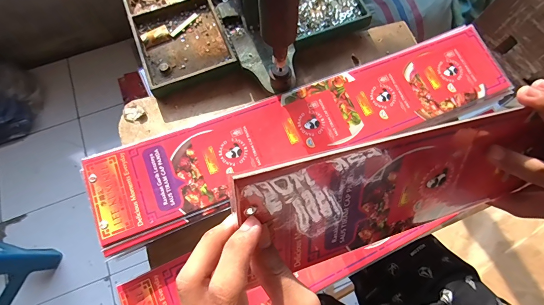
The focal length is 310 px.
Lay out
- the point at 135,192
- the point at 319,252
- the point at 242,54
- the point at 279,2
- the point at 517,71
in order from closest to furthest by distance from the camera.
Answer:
the point at 319,252 < the point at 279,2 < the point at 135,192 < the point at 242,54 < the point at 517,71

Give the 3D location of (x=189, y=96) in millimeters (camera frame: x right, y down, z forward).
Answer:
(-124, -85, 471)

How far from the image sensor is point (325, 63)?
48.9 centimetres

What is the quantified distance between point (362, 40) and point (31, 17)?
4.548 feet

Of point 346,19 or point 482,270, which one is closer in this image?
point 346,19

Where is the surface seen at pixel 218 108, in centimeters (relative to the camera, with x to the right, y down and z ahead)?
(-7.9, -6.6, 46.4)

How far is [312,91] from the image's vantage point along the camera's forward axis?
42.7cm

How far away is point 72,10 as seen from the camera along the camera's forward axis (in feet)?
4.184

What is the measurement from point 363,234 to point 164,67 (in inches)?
14.64

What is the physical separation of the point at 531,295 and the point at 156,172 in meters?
1.190

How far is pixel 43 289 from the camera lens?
1059 millimetres

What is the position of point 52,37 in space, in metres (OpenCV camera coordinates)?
(-0.921, -0.486, 1.322)

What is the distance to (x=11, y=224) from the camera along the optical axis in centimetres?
115.3

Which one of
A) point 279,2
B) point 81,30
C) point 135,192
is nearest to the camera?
point 279,2

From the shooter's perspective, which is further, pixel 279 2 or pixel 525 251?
pixel 525 251

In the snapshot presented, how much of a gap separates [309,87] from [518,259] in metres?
1.034

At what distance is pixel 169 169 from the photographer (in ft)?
1.262

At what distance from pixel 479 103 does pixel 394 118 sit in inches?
5.36

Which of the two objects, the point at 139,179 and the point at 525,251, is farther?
the point at 525,251

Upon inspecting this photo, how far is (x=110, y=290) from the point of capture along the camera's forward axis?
3.454 feet

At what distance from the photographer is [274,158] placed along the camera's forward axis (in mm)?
397

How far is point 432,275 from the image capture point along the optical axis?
1.427 feet

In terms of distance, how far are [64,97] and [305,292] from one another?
1540 millimetres
